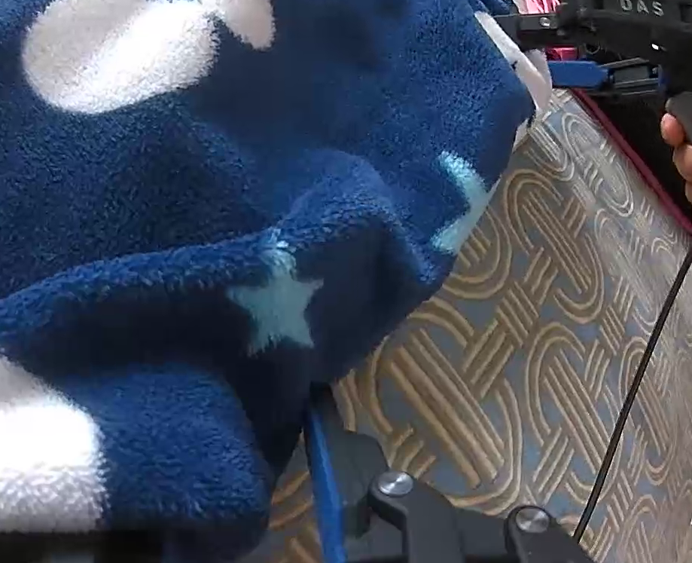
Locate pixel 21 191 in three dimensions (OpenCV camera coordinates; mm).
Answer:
(-91, -27, 108)

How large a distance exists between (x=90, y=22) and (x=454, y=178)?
147mm

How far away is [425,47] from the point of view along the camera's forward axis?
0.201 meters

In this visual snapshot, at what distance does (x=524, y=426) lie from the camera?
228 mm

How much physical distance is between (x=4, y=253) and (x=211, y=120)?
0.079m

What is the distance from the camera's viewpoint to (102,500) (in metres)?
0.060

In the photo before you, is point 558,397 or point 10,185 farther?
point 558,397

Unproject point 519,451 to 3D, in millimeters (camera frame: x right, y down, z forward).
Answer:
(94, 86, 220)

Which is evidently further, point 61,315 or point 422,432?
point 422,432

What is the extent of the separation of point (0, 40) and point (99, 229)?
8.6cm

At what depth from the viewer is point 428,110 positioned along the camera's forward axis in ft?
0.611

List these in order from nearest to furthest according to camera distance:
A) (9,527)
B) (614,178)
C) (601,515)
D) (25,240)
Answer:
(9,527) < (25,240) < (601,515) < (614,178)

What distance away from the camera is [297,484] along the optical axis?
6.63 inches

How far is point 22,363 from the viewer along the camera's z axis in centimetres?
6.8

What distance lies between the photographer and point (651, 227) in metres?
0.410

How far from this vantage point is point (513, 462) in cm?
21.6

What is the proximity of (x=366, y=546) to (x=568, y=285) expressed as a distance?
0.877 ft

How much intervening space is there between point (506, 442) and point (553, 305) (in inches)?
3.90

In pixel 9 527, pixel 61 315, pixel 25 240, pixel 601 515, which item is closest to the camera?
pixel 9 527

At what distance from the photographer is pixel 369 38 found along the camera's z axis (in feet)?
0.639

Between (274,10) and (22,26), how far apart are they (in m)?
0.100

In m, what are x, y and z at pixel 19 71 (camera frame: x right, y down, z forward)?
(-0.105, -0.073, 0.116)
